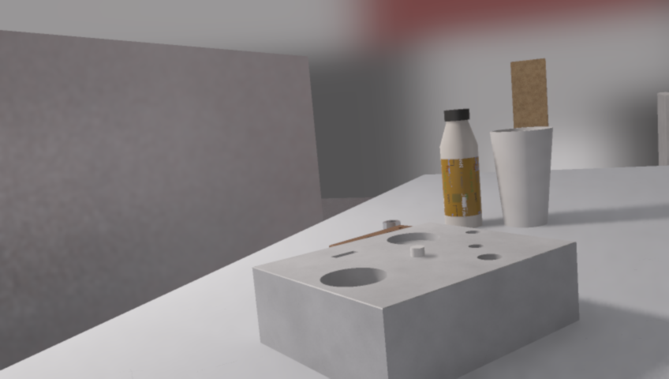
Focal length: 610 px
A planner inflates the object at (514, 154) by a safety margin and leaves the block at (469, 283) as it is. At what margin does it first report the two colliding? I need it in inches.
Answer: 8.8 inches
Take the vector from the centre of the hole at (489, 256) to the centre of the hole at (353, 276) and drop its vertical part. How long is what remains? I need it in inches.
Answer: 3.5 inches
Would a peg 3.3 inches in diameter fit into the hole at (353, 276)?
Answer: no
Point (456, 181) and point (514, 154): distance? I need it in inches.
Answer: 2.9 inches
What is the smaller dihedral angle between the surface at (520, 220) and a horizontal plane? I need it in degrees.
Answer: 84 degrees
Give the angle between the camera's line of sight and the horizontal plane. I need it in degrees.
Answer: 7 degrees
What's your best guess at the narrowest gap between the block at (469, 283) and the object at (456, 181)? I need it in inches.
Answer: 8.7 inches
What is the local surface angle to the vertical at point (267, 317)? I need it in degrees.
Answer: 0 degrees
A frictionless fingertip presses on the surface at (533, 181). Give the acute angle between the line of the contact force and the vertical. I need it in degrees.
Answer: 85 degrees
